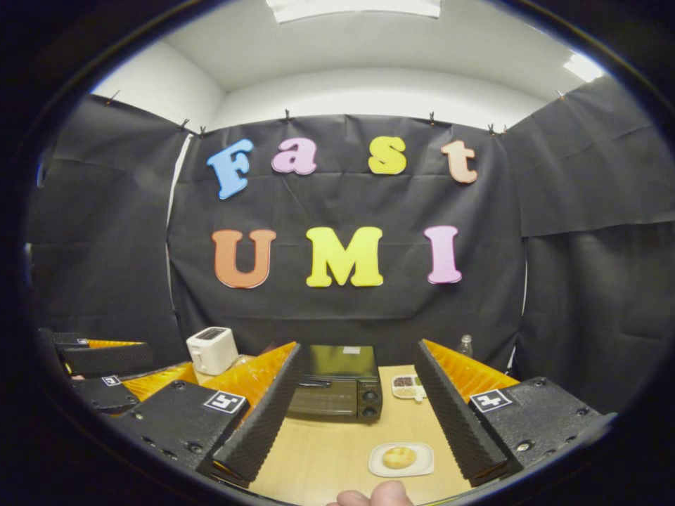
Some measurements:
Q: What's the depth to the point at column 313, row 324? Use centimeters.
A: 97.3 centimeters
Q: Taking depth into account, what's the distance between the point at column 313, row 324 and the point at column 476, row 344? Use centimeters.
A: 80.5 centimeters
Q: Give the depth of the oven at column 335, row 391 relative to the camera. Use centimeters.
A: 43.9 centimeters
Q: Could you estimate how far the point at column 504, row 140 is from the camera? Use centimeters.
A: 93.1 centimeters
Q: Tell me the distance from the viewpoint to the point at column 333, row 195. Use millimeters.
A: 1040 millimeters
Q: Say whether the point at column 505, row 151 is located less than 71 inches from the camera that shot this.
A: yes
